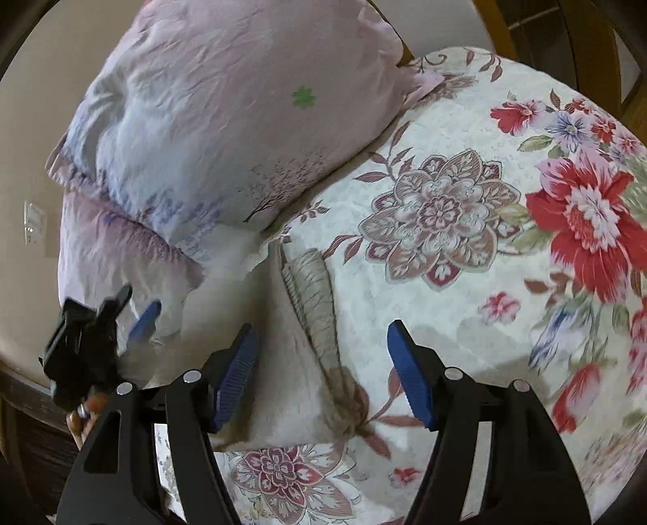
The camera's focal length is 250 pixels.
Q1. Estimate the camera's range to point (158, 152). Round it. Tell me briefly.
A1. Point (158, 152) sits about 8 in away.

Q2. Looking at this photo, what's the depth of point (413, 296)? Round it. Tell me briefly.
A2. Maybe 7 in.

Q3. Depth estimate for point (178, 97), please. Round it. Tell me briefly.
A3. It's 7 in away.

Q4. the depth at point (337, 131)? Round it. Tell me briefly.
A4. 9 in or so.

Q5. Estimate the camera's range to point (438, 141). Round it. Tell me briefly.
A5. The camera is 8 in from point (438, 141).

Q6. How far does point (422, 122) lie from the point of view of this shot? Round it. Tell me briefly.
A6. Looks like 9 in.

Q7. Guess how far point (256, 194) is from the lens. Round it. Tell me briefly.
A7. 11 in, roughly.

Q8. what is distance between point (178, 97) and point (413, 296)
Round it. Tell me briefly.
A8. 11 in

